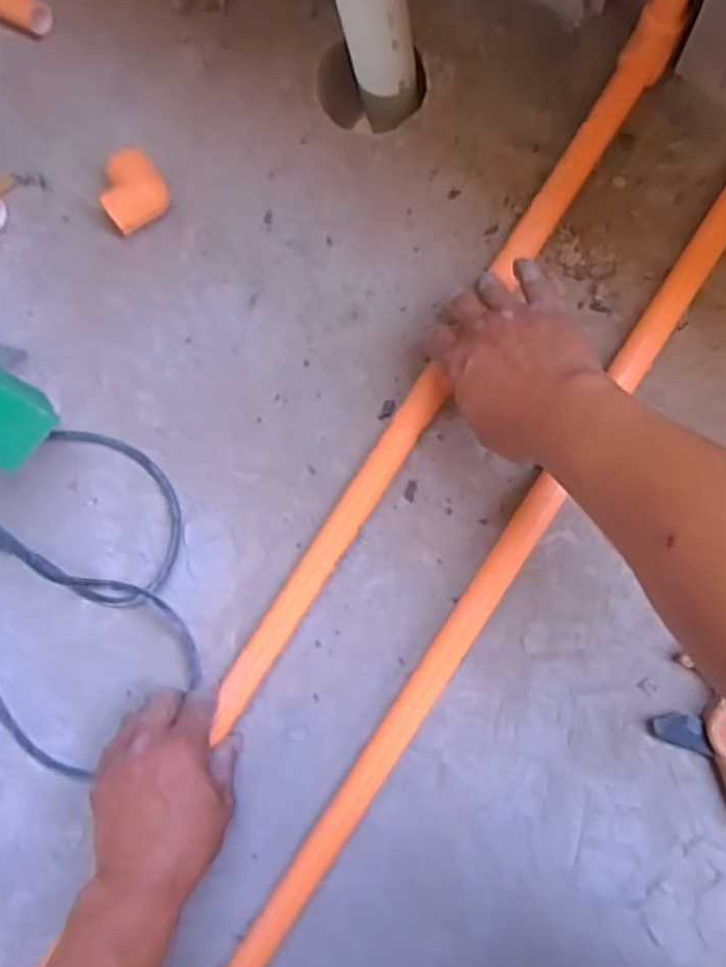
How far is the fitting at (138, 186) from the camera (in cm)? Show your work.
Edges: (110, 155), (154, 221)
Real span: about 6.3 cm
Apparent span = sqrt((154 - 110)^2 + (221 - 155)^2) = 79 px
Focal length: about 770 px
Distance from the camera = focal length * real span / apparent span = 770 * 6.3 / 79 = 61.4 cm
